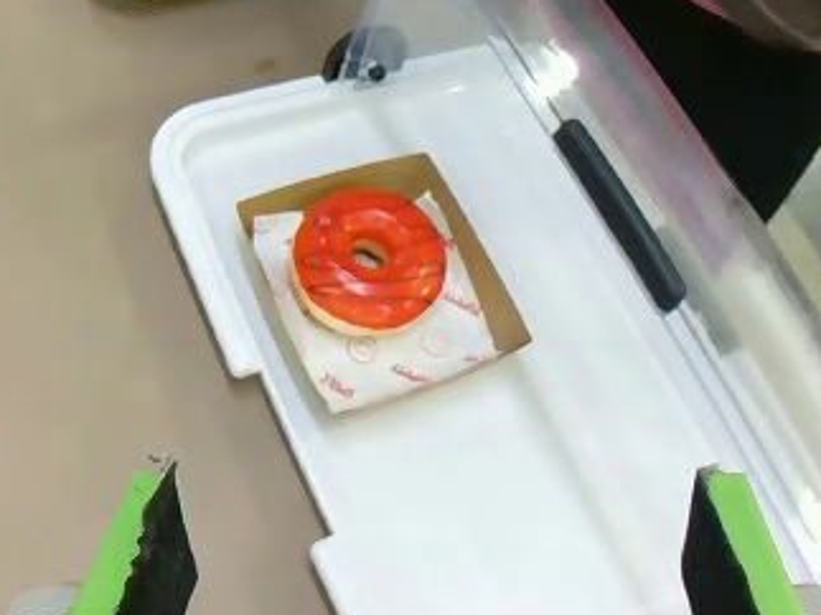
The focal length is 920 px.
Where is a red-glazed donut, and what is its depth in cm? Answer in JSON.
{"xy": [369, 255], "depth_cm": 53.1}
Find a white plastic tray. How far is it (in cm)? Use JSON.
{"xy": [504, 509], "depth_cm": 49.5}
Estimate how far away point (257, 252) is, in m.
0.525
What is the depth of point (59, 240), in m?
0.523
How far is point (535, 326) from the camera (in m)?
0.561
